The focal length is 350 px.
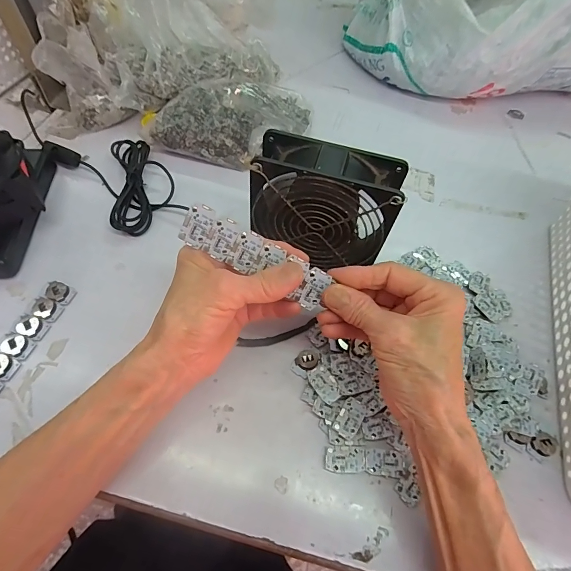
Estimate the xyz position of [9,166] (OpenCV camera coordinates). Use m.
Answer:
(-0.238, -0.103, 0.303)

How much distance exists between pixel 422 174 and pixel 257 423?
14.07 inches

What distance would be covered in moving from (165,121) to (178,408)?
31.3cm

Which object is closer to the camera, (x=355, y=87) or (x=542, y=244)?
(x=542, y=244)

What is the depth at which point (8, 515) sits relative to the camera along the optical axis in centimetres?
19.7

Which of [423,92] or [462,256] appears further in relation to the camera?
[423,92]

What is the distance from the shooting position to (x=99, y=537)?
395mm

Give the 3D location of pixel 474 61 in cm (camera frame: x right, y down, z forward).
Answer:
(25.2, -29.7, 46.6)

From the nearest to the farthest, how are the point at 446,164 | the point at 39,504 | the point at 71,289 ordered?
1. the point at 39,504
2. the point at 71,289
3. the point at 446,164

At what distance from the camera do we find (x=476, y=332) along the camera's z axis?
31.9cm

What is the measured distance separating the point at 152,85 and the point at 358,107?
0.924ft

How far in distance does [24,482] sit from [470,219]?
0.467 m

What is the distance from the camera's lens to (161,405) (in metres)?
0.225

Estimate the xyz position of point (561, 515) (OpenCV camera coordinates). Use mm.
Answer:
(200, 167, 254)

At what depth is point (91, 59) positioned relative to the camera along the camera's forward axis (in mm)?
394

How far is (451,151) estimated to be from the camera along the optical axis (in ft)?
1.555

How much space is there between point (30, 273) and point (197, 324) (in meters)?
0.223

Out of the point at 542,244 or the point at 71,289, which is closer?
the point at 71,289

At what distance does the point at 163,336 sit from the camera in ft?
0.695

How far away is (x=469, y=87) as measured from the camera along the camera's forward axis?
49.6 cm

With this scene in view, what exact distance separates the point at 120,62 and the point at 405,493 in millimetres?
522

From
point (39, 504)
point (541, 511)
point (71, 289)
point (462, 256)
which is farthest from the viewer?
point (462, 256)

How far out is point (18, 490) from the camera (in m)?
0.200
